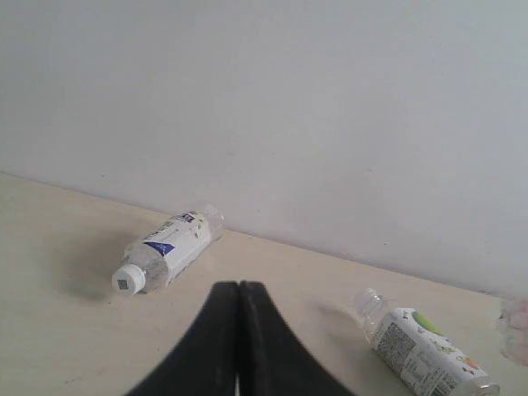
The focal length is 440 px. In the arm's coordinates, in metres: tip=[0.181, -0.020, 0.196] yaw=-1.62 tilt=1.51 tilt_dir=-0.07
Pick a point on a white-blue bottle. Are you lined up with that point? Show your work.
White-blue bottle: pixel (168, 251)
Where the gripper would land if it went straight down: below the picture
Gap right in the picture ≈ -0.017 m
Gap up in the picture ≈ 0.320 m
Picture right, in the arm's axes = (cos(yaw), sin(yaw)) = (cos(-1.62), sin(-1.62)) = (-0.049, -0.999)
Picture up, in the arm's axes = (-sin(yaw), cos(yaw)) = (0.999, -0.049)
Move = gap right × picture right + gap up × picture up = -0.017 × (-0.049, -0.999) + 0.320 × (0.999, -0.049) = (0.321, 0.001) m
New position = tip + move = (0.181, -0.020) + (0.321, 0.001) = (0.502, -0.019) m
Length of the move = √(0.321² + 0.001²) = 0.321 m
Lined up (within 0.02 m)? 0.321 ≥ 0.02, so no
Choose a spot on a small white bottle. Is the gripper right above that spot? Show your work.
Small white bottle: pixel (424, 361)
Where the gripper would land if it went straight down: below the picture
Gap right in the picture ≈ 0.281 m
Gap up in the picture ≈ 0.274 m
Picture right, in the arm's axes = (cos(yaw), sin(yaw)) = (cos(-1.62), sin(-1.62)) = (-0.049, -0.999)
Picture up, in the arm's axes = (-sin(yaw), cos(yaw)) = (0.999, -0.049)
Move = gap right × picture right + gap up × picture up = 0.281 × (-0.049, -0.999) + 0.274 × (0.999, -0.049) = (0.260, -0.294) m
New position = tip + move = (0.181, -0.020) + (0.260, -0.294) = (0.441, -0.314) m
Length of the move = √(0.260² + (-0.294)²) = 0.392 m
Lined up (within 0.02 m)? 0.392 ≥ 0.02, so no
